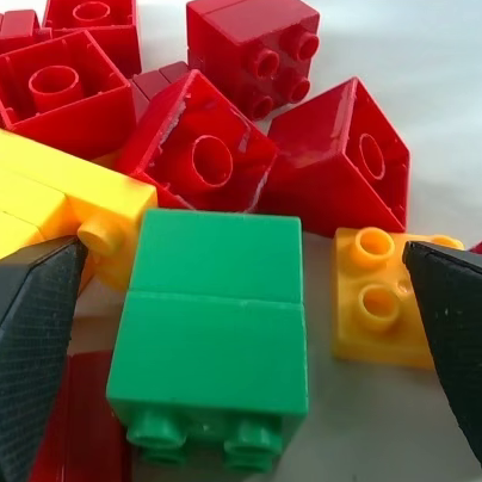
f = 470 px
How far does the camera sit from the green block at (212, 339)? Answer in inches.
3
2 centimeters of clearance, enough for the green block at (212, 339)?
no
